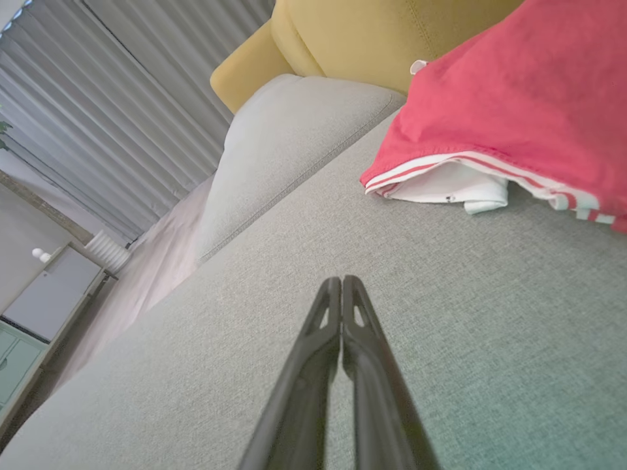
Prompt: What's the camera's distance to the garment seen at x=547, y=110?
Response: About 0.171 metres.

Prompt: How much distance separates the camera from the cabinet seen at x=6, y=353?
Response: Somewhere near 1.855 metres.

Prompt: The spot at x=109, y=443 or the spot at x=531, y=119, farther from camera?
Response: I'd go with the spot at x=109, y=443.

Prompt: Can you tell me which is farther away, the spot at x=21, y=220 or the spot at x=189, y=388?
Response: The spot at x=21, y=220 is the more distant one.

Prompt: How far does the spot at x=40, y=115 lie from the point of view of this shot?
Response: About 3.283 metres.

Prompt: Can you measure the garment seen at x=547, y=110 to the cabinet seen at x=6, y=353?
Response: My estimate is 2.644 metres.

